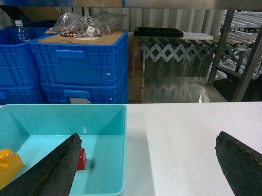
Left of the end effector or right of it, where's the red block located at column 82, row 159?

Left.

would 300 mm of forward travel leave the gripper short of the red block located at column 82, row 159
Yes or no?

No.

